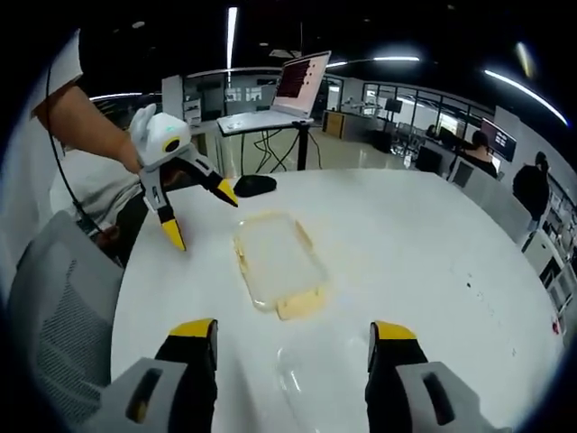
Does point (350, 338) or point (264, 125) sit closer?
point (350, 338)

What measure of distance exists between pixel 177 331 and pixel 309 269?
210mm

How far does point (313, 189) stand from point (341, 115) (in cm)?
451.7

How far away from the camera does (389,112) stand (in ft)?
12.20

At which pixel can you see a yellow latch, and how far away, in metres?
(300, 305), 0.219 metres

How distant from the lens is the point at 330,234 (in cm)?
32.9

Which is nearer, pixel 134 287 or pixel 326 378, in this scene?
pixel 326 378

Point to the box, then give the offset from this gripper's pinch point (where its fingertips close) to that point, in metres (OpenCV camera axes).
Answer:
[278, 262], offset (-0.028, -0.009, 0.147)

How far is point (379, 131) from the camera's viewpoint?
391.3 centimetres

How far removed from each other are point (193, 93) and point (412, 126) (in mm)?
5879

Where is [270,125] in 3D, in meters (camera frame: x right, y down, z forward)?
(-0.051, -0.287, 0.461)

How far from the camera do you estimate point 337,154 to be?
10.756ft

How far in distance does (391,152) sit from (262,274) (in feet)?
16.24

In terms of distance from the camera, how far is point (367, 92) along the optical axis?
4197 mm

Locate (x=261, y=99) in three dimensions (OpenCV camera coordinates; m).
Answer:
(-0.779, -3.576, 4.245)

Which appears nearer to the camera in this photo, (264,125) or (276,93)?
(264,125)

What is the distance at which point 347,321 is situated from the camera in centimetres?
20.4

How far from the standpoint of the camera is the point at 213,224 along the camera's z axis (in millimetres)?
338

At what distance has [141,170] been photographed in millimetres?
202
